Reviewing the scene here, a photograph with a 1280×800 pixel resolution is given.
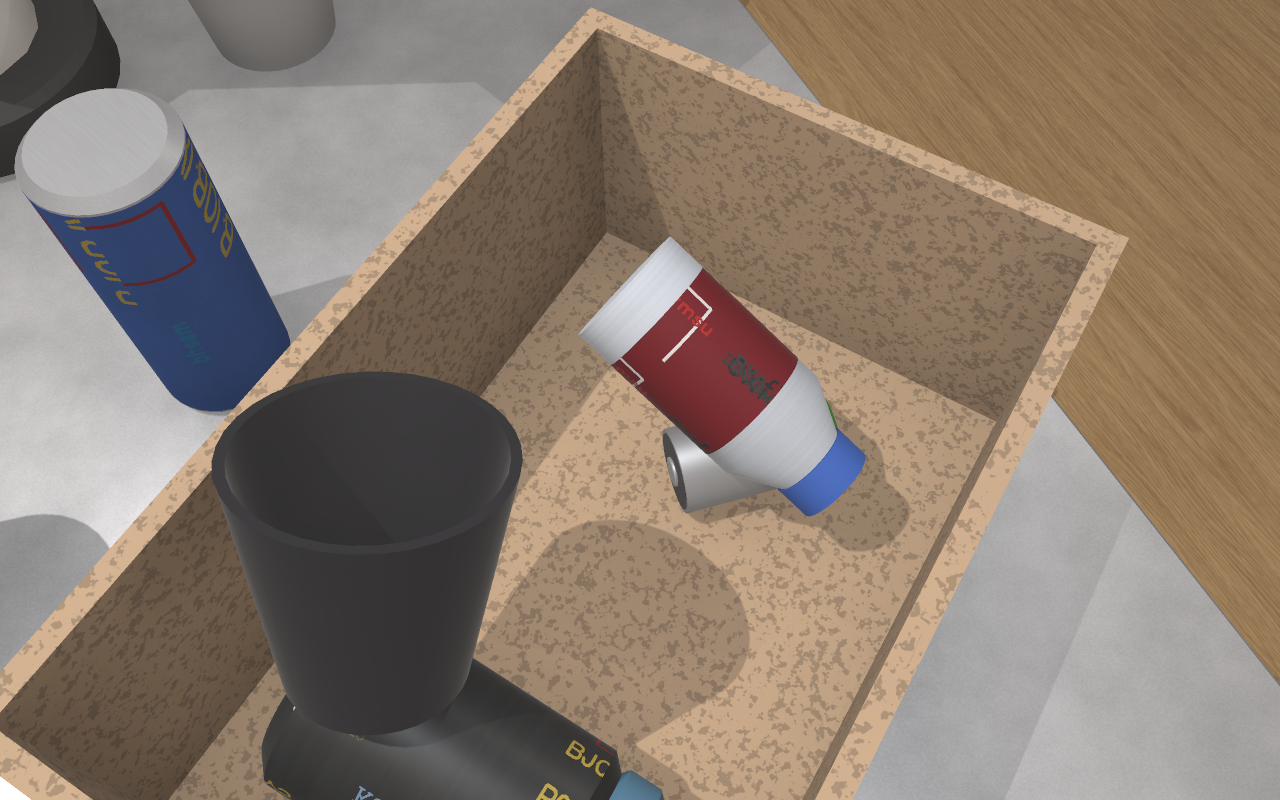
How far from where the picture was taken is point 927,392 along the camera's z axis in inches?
18.33

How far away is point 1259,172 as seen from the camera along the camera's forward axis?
4.766 ft

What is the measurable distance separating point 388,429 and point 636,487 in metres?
0.142

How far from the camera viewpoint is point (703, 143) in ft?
1.385

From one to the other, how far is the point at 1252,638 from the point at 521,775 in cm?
106.5

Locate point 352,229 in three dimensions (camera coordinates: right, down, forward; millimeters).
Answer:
(-129, -76, 511)

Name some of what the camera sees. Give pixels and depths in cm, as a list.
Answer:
- cup (364, 488): 33.1 cm

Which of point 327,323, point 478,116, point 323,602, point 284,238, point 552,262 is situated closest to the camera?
point 323,602

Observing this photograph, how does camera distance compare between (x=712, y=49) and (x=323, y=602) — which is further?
(x=712, y=49)

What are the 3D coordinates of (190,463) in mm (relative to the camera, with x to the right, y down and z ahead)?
(-126, 18, 321)

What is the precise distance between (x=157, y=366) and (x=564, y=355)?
6.21 inches

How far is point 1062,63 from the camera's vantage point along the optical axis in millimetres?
1547

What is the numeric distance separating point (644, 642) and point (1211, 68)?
4.809 feet

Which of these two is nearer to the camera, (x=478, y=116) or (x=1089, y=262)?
(x=1089, y=262)

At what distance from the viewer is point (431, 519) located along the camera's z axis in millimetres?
334

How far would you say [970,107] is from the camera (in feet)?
4.949

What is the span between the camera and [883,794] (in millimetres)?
392

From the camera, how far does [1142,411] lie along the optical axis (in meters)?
1.284
